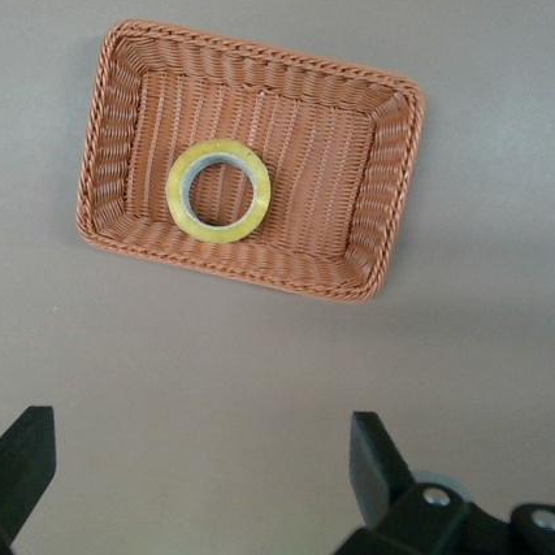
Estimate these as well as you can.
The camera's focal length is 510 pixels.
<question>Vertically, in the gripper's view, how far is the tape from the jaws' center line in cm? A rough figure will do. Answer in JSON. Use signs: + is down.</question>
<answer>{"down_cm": -13}</answer>
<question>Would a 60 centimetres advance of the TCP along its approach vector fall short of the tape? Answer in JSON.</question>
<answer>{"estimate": false}</answer>
